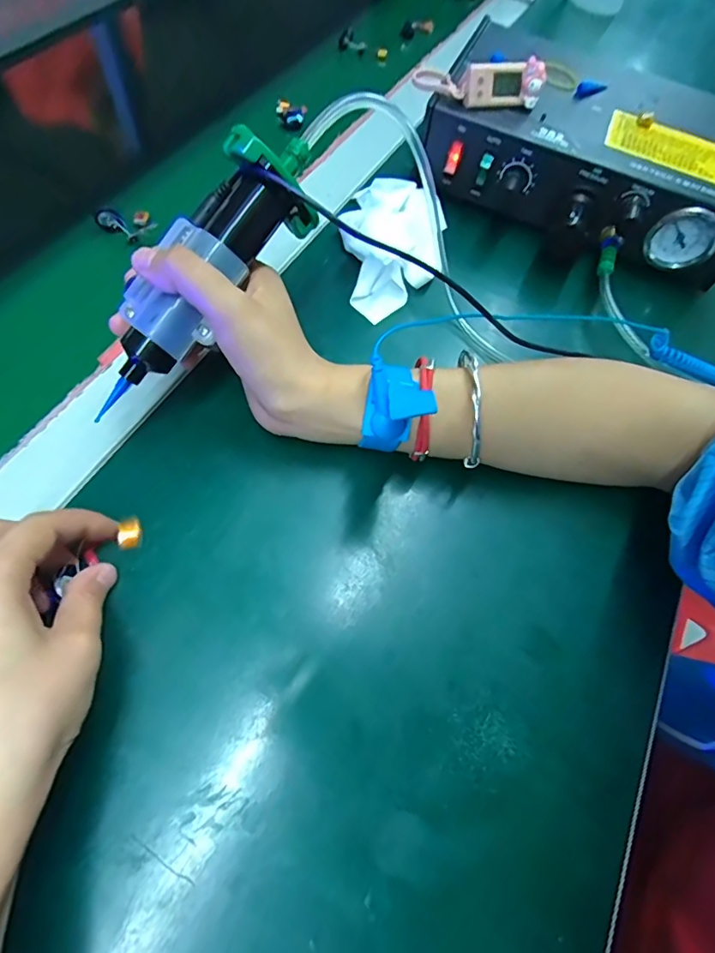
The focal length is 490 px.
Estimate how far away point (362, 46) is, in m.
0.49
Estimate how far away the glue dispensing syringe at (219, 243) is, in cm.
22.7
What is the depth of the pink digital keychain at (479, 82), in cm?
33.6
